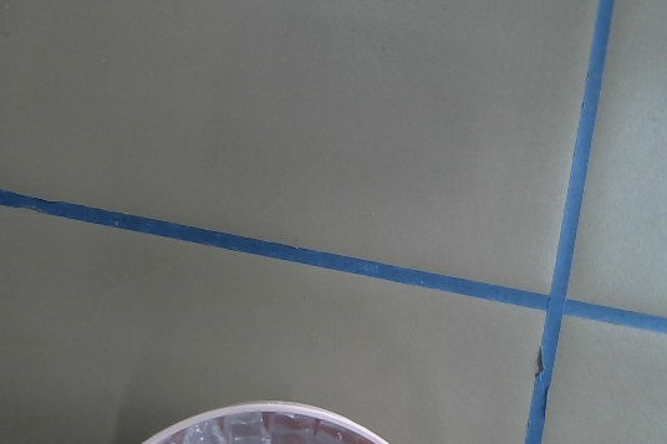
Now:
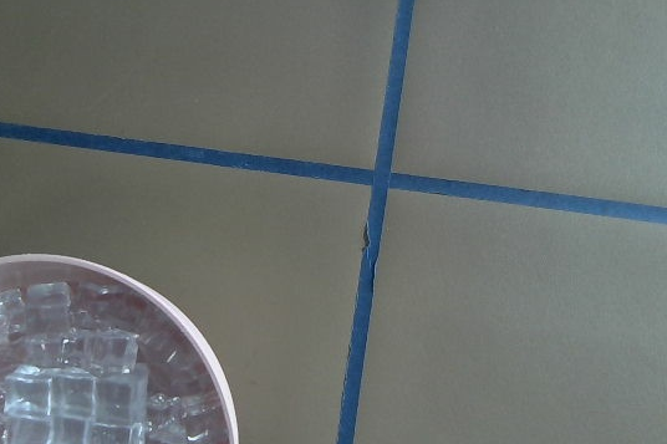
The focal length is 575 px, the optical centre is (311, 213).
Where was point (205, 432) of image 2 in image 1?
out of view
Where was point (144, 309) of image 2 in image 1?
[345, 442]
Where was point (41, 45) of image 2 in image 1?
[213, 145]
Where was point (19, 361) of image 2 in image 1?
out of view
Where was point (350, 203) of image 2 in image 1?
[525, 327]
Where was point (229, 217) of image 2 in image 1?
[402, 334]
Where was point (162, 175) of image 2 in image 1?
[335, 288]
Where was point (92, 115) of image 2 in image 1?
[264, 221]
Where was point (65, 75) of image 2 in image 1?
[237, 178]
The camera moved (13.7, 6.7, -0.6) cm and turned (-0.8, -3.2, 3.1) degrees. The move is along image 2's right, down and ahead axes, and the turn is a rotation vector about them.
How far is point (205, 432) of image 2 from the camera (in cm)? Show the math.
Match in image 1: out of view, so can't triangulate
Depth ≈ 30.9 cm
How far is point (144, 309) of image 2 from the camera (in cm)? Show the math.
Match in image 1: (345, 442)
Lens distortion: small
Corrected for the turn = (345, 442) rotated by (0.8, 3.2, -3.1) degrees = (389, 431)
Disparity in x = 389 − 144 = 245 px
Pixels from centre = 389 − 311 = 78 px
Depth = (focal length × move right − pixels from centre × move ahead) ÷ disparity = (575 × 13.7 − 78 × (-0.6)) ÷ 245 = (7877.5 − (-46.8)) ÷ 245 = 7924.3 ÷ 245 = 32.3 cm
